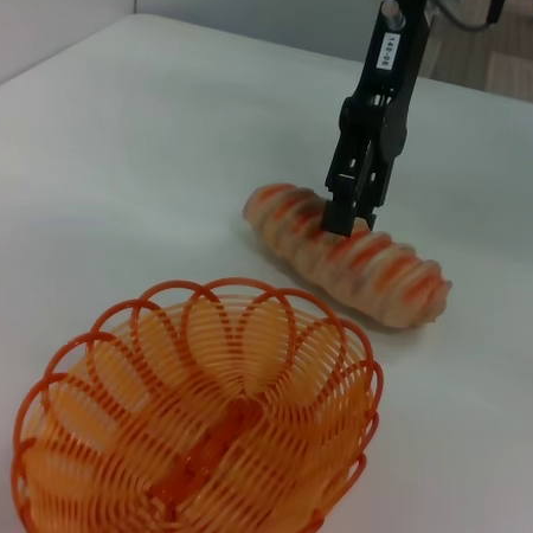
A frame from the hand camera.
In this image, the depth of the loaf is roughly 42.2 centimetres.
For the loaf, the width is 4.8 centimetres.
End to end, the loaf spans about 14.3 centimetres.
